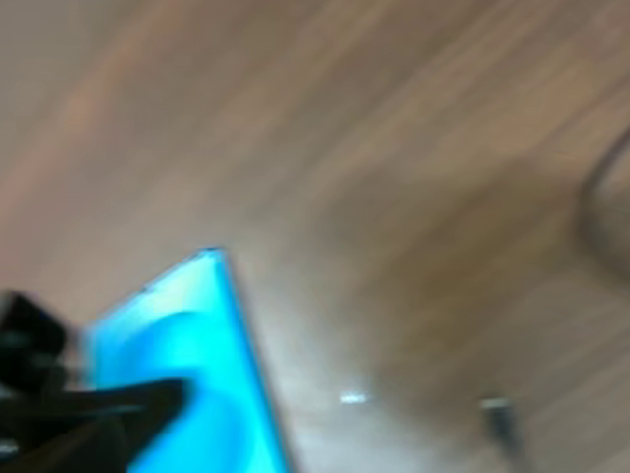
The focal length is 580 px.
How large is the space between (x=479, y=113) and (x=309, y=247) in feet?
0.522

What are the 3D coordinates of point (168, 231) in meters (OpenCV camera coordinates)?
(-0.121, -0.004, 0.516)

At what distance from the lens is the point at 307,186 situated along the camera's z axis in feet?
1.472

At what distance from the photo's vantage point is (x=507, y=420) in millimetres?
362

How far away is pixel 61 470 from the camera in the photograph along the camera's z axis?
0.083 metres

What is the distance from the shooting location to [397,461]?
1.310 feet

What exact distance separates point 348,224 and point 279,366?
123 millimetres

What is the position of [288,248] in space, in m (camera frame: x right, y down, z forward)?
(-0.019, 0.010, 0.455)

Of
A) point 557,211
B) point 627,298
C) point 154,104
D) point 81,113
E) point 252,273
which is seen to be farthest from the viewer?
point 81,113

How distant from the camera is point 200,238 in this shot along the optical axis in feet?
1.634

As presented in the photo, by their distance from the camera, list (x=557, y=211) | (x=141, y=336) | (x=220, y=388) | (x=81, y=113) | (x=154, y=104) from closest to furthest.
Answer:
(x=220, y=388) < (x=141, y=336) < (x=557, y=211) < (x=154, y=104) < (x=81, y=113)

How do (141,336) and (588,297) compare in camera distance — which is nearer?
(141,336)

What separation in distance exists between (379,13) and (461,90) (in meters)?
0.091

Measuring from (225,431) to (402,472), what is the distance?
24.6 centimetres

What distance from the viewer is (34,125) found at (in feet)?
1.970

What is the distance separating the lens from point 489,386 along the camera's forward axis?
0.369 metres

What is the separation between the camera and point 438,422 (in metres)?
0.386

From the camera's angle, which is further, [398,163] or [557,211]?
[398,163]

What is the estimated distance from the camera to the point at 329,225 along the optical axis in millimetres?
437

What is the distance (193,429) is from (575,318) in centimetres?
24.8

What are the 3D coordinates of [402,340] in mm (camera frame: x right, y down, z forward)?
(62, 73, 403)

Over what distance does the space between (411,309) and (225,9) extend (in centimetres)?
29.5

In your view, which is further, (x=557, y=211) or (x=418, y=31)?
(x=418, y=31)
